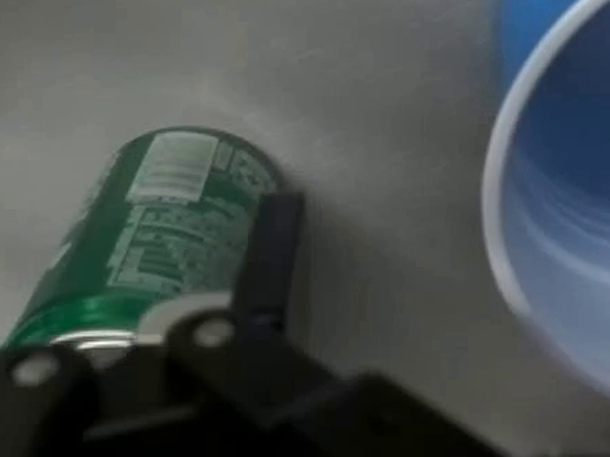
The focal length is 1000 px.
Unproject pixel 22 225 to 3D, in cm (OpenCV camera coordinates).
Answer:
(-8.4, -0.2, 31.1)

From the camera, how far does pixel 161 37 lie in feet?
0.916

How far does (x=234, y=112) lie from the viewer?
0.288 metres

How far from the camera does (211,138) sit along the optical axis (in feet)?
0.920

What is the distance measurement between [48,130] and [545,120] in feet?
0.464

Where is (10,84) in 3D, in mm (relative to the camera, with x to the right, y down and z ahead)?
(-83, -41, 289)

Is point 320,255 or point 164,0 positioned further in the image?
point 320,255

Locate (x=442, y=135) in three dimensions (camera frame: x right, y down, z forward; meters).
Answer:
(0.040, -0.027, 0.287)

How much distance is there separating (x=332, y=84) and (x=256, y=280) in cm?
15.7

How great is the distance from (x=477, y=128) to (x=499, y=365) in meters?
0.083

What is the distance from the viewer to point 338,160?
29.4 cm

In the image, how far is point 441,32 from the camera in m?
0.273

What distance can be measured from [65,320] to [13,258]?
118mm

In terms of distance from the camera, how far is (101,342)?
19.9cm

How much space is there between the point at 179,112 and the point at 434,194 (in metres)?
0.078

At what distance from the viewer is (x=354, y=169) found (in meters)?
0.295

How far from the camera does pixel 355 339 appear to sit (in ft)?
1.059

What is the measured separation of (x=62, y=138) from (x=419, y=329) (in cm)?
12.3

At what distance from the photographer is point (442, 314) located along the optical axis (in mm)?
316
